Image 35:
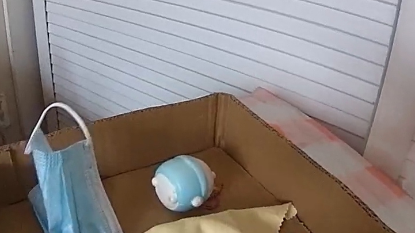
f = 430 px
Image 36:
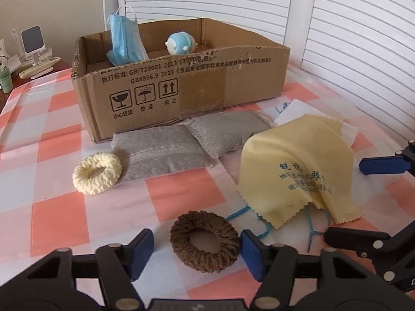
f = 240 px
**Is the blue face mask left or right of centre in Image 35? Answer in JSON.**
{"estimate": "left"}

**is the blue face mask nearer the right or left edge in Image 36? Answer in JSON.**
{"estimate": "left"}

